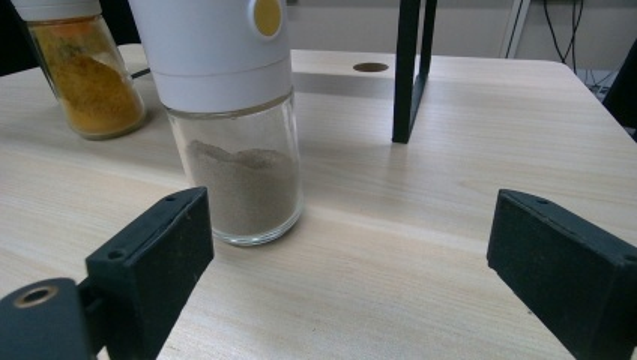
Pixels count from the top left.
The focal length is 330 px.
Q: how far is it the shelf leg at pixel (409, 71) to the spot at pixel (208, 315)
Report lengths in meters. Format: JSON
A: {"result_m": 0.258}
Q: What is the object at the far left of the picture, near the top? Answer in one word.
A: Jar
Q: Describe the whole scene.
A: Two glass containers with white tops stand on a light wood-grain table, one holding a greyish-brown powder and the other a yellow-orange one. A black upright frame stands behind them, and there is a round hole in the table near the back. Dark gripper jaws come in from the lower left and right, and some cables hang in the background at the upper right.
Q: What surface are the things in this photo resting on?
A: They are resting on a pale table with a light wood grain.
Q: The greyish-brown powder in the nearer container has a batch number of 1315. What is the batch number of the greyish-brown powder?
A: Batch number 1315
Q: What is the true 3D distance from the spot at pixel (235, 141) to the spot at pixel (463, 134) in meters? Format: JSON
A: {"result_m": 0.276}
